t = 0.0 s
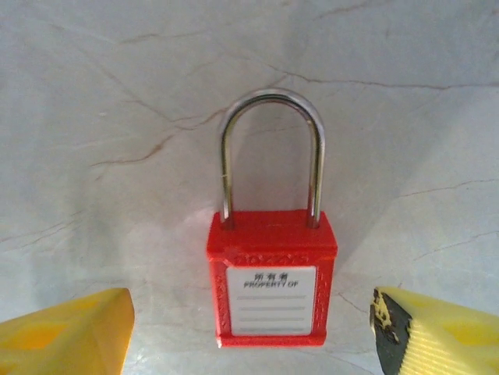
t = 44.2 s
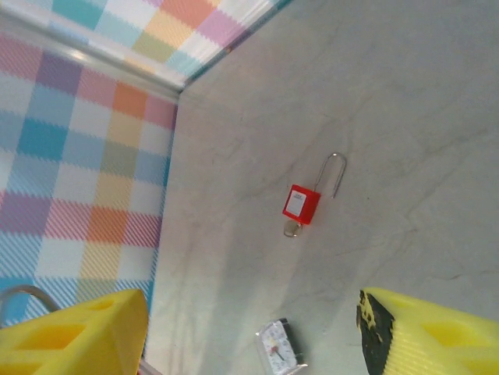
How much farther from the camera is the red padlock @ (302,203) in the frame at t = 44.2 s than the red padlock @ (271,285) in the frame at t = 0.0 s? 12.3 in
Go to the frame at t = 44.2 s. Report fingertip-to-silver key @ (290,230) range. Approximately 13.7 in
